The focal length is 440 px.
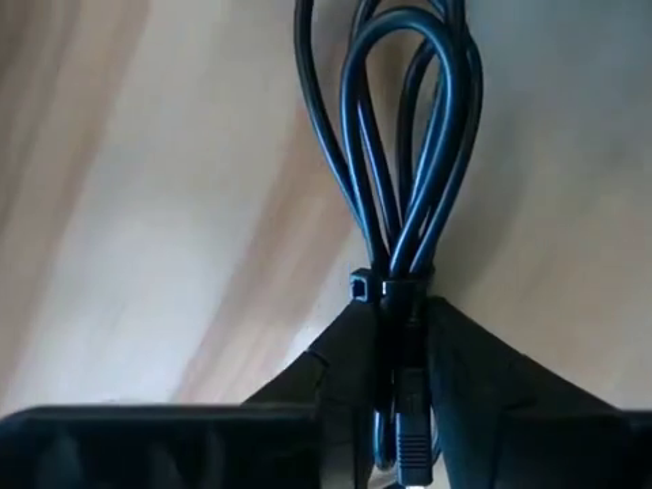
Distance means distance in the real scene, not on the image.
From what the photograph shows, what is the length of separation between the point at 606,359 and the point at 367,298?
6.6 cm

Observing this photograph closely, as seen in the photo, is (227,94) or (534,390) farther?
(227,94)

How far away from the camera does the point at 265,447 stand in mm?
35

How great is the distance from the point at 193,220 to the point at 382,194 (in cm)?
3.9

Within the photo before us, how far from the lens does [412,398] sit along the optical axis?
88mm

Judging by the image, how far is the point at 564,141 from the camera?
90 mm

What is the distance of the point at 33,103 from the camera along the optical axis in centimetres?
8.6

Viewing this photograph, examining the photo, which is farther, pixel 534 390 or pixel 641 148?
pixel 641 148

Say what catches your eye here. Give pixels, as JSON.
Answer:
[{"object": "coiled black USB cable", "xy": [394, 162]}, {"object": "small tie", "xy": [383, 284]}]

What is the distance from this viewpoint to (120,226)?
0.304 ft

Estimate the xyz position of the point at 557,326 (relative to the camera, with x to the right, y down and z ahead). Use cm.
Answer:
(5.6, 2.0, 10.2)

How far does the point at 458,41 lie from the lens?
0.076 meters

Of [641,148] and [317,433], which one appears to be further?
[641,148]

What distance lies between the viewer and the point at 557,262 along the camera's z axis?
0.098m

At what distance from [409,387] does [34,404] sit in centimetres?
8.4

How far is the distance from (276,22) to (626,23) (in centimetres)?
7.0

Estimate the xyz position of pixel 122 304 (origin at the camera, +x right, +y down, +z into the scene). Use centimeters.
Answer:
(-4.3, 1.3, 9.7)

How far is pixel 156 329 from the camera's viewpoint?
0.099 m
